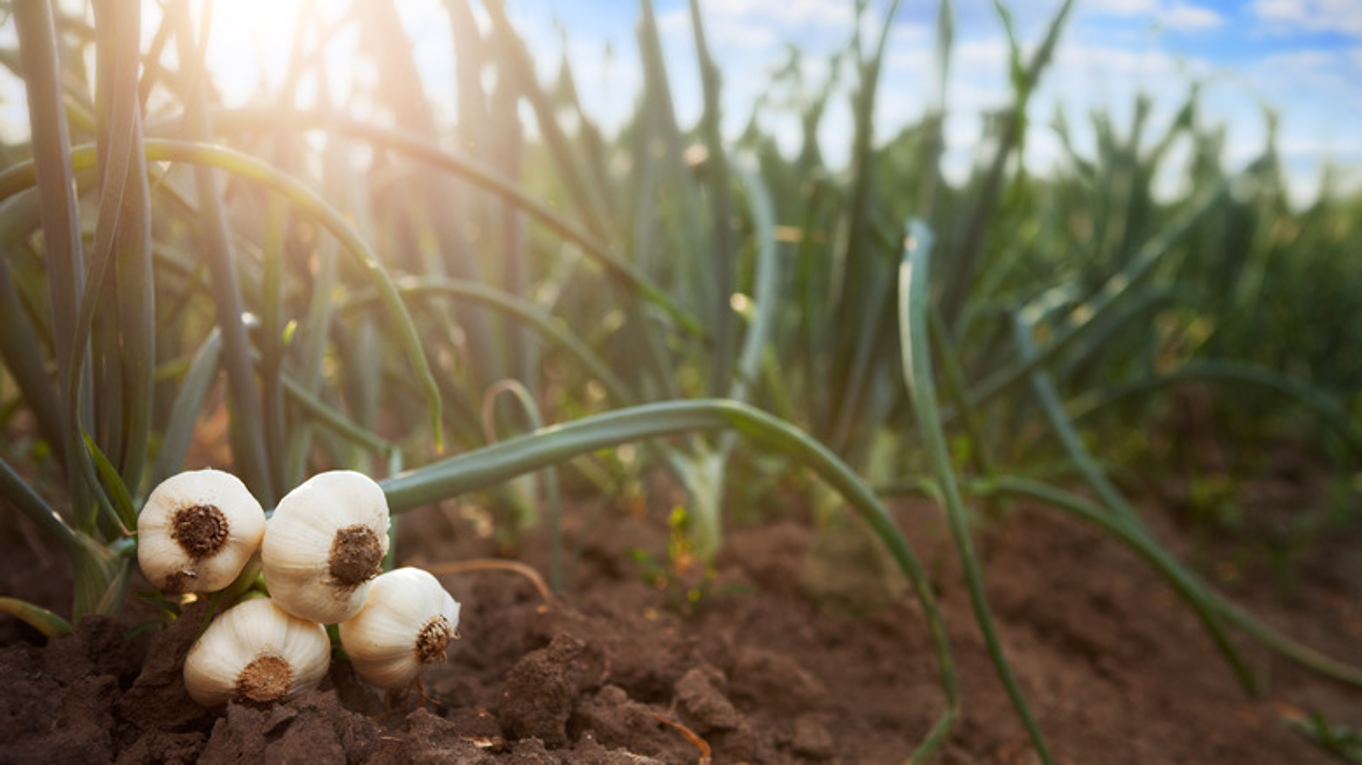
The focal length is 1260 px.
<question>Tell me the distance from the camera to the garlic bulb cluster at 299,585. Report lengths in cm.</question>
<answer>44.1 cm.</answer>
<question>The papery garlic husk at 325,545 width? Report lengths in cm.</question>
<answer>5.4 cm.</answer>
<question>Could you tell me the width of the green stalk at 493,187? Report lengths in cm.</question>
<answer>1.0 cm.</answer>
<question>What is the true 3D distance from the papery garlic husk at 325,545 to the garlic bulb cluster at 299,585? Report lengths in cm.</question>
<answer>1.7 cm.</answer>
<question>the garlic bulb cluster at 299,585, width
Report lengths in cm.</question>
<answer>11.8 cm.</answer>
